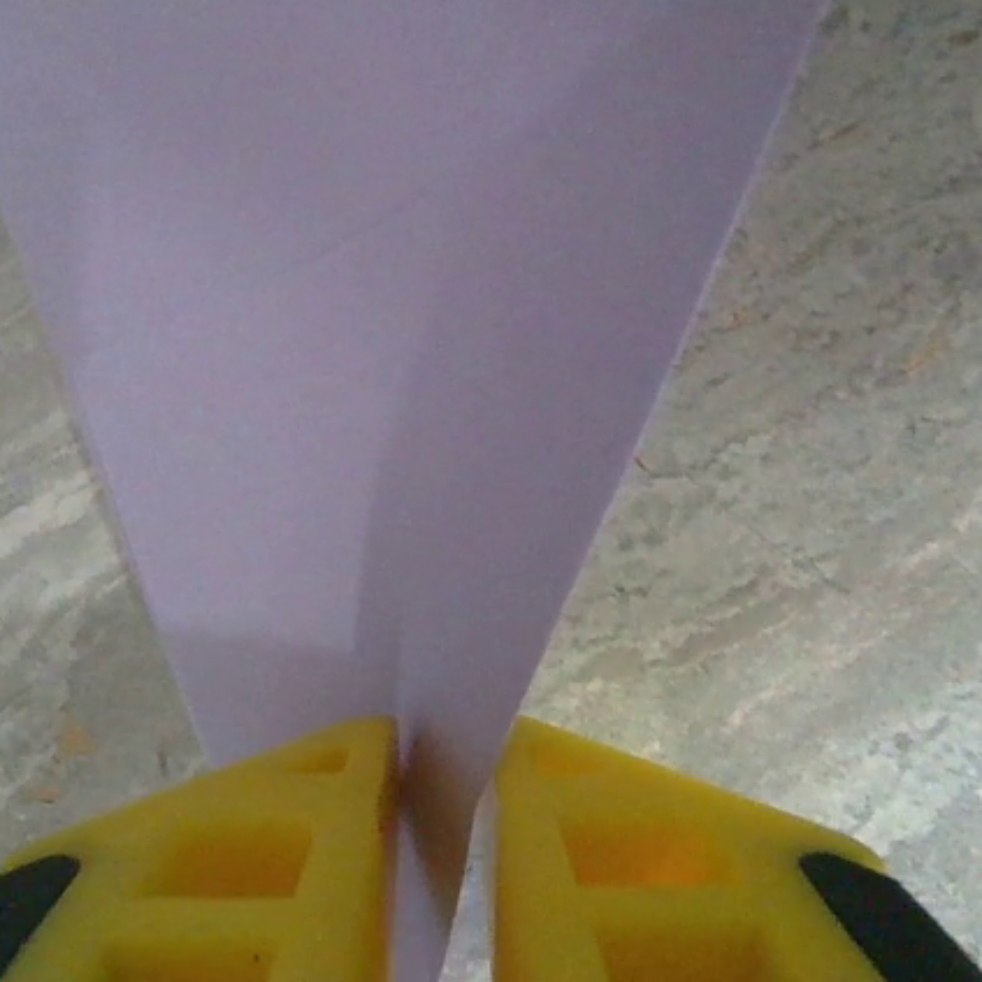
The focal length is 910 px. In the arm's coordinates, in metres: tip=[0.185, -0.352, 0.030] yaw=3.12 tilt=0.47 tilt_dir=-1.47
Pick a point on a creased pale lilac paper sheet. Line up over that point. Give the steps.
Creased pale lilac paper sheet: at (372, 159)
Going straight down, the gripper lands at: (436, 762)
Error right in the picture ≈ -0.007 m
Error up in the picture ≈ 0.066 m
Picture right, in the arm's axes = (cos(yaw), sin(yaw)) = (cos(3.12), sin(3.12)) = (-1.000, 0.022)
Picture up, in the arm's axes = (-sin(yaw), cos(yaw)) = (-0.022, -1.000)
Move = error right × picture right + error up × picture up = -0.007 × (-1.000, 0.022) + 0.066 × (-0.022, -1.000) = (0.006, -0.066) m
Goal = tip + move = (0.185, -0.352) + (0.006, -0.066) = (0.191, -0.418) m
Distance to move = √(0.006² + (-0.066)²) = 0.066 m
Lined up to begin with (within 0.02 m)? 0.066 ≥ 0.02, so no
